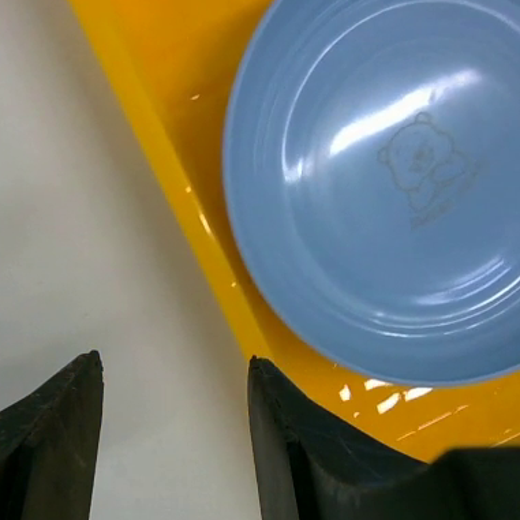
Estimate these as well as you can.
The TCP must translate sideways to align with the yellow bin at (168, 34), by 0.009 meters left.
Projected onto the approach axis, the distance from the fingertips to the yellow bin comes to 0.190 meters.
